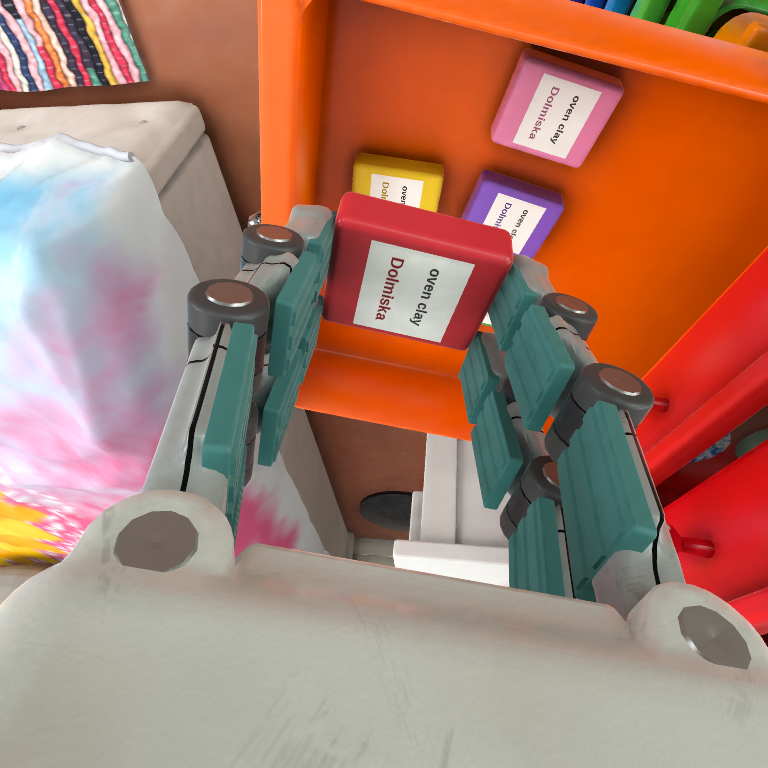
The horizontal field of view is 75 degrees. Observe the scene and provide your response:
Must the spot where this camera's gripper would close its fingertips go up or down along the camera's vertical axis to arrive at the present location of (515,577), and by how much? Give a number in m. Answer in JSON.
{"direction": "down", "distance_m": 0.058}

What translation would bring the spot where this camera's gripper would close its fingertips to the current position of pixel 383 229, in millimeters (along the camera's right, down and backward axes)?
(-6, -27, 11)

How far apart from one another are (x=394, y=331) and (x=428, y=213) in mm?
40

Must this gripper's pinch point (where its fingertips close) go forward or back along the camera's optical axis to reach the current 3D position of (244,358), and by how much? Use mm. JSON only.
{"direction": "back", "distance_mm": 68}

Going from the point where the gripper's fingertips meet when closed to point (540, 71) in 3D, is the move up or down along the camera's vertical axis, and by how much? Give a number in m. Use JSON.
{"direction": "up", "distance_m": 0.132}

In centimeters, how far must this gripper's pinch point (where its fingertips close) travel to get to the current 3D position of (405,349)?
27.2

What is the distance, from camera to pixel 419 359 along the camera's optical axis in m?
0.428

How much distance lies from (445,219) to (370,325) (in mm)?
41

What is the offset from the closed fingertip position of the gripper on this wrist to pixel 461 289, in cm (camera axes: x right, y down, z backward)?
(1.7, -1.2, -0.1)

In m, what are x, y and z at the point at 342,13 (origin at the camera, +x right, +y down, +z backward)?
(-0.020, -0.179, -0.240)

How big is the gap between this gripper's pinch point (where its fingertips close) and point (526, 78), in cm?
17.0

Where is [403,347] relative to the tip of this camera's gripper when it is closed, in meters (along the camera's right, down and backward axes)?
(0.010, -0.015, -0.270)

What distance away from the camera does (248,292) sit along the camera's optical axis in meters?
0.094

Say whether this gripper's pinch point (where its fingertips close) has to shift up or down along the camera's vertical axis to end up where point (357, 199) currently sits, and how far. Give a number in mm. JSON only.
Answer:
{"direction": "up", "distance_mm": 36}

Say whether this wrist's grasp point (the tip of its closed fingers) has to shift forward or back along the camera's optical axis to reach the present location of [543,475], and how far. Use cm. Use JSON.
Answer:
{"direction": "back", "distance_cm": 3.2}

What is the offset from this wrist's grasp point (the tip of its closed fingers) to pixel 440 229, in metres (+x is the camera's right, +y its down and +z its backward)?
(0.010, -0.028, 0.007)

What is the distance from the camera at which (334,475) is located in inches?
79.48

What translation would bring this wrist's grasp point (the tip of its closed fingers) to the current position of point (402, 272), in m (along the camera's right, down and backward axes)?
(0.000, -0.017, 0.002)

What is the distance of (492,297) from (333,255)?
1.94 inches

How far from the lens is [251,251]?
0.117 meters
